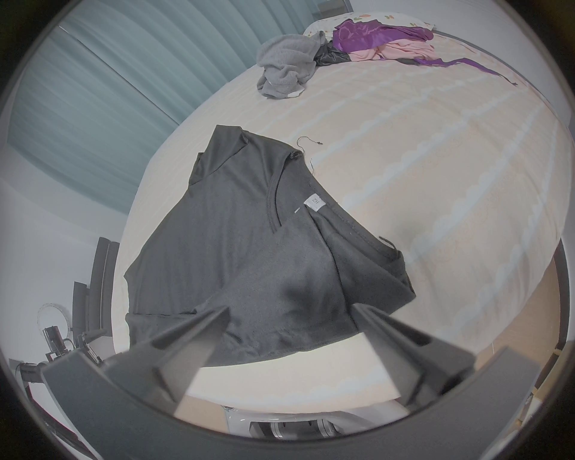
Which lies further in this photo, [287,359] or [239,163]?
[239,163]

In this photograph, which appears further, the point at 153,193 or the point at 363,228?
the point at 153,193

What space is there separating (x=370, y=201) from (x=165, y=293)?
0.36 m

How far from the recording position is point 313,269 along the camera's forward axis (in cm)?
13.4

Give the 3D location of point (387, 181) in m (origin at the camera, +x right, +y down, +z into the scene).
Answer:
(0.106, -0.051, 0.143)

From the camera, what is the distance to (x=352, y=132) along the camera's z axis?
0.596 ft

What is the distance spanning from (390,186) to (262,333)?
0.20 meters

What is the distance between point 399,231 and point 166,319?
1.210ft

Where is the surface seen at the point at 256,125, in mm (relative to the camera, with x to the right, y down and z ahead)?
(-65, -220, 288)

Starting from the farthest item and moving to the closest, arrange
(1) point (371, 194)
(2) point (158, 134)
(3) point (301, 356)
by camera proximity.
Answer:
(2) point (158, 134) > (1) point (371, 194) > (3) point (301, 356)

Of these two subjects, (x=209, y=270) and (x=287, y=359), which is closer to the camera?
(x=287, y=359)

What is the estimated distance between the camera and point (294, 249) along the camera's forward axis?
15.2 cm

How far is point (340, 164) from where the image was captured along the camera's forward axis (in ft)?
0.57

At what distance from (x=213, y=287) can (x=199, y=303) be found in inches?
1.49

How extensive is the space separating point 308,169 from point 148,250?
1.436 ft

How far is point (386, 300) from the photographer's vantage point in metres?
0.10

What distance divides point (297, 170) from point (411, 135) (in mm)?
157

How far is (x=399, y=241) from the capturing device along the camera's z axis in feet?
0.40

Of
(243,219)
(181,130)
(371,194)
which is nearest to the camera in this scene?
(371,194)

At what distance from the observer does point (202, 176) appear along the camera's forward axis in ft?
0.96

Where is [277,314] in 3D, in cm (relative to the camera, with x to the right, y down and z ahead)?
(-0.9, 7.8, 13.2)

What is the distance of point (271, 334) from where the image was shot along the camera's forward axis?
0.423 feet

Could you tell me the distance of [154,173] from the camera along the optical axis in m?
0.62
